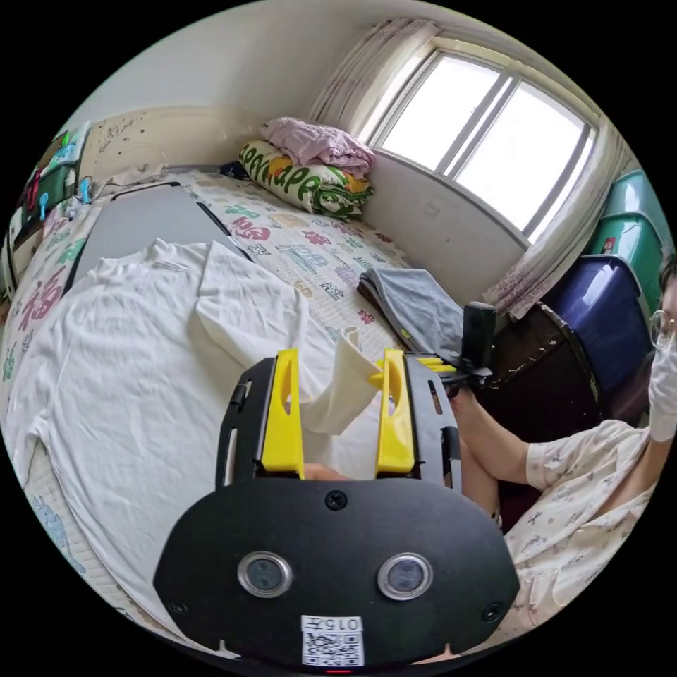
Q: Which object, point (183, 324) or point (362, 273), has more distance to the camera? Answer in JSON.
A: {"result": "point (362, 273)"}
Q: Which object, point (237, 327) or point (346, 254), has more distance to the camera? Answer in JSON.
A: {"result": "point (346, 254)"}
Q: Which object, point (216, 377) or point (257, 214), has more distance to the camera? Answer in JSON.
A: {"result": "point (257, 214)"}
